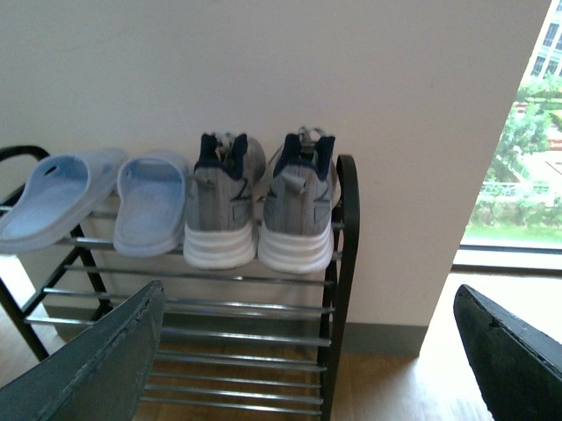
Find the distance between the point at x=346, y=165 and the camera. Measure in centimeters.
38.5 centimeters
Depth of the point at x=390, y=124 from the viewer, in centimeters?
47.6 centimeters
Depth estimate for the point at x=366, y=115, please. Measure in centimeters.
47.0 centimeters
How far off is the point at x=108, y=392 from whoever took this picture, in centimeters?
7.3 centimeters
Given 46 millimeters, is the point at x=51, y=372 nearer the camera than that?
no
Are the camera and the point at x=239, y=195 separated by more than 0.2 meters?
yes
